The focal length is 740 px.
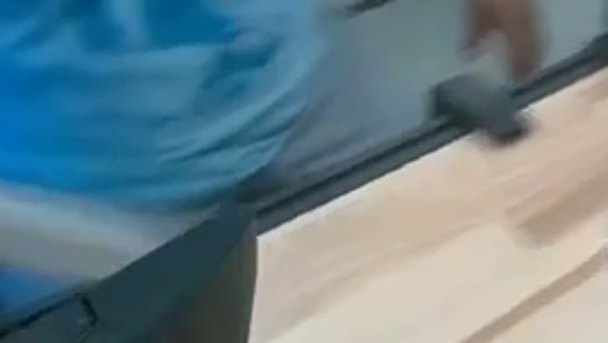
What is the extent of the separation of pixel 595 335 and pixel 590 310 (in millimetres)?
12

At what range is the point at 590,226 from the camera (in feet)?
1.07

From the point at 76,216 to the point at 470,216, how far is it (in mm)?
171

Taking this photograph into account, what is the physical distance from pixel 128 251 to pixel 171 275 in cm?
24.5

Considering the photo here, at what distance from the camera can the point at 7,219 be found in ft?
0.94

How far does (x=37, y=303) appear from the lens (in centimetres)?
31.4

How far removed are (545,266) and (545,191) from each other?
0.05 meters

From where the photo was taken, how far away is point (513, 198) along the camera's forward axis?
1.129 ft

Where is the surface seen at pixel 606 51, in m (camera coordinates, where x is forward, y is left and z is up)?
(0.431, -0.185, 0.073)

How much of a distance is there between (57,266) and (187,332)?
0.24 metres

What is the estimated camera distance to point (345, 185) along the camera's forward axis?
1.192ft

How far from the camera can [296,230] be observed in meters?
0.34

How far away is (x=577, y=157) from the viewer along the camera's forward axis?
0.36 m

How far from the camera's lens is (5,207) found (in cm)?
28.7

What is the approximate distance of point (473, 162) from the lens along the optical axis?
367 mm

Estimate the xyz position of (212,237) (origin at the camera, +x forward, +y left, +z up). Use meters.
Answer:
(0.095, 0.011, -0.008)

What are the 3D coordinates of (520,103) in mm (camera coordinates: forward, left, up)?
(400, -121, 38)
